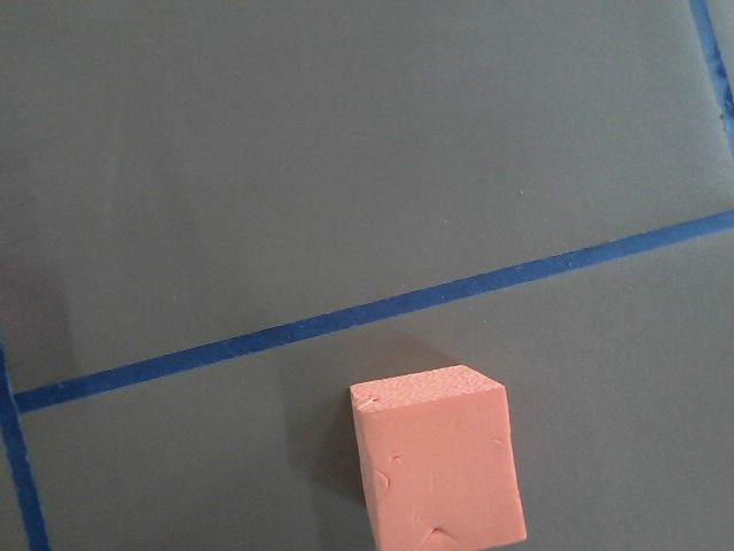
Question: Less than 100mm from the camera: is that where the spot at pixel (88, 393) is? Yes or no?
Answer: No

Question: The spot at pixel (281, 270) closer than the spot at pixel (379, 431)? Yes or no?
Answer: No

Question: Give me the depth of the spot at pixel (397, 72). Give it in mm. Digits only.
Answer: 272

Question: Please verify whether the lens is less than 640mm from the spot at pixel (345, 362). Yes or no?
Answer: Yes

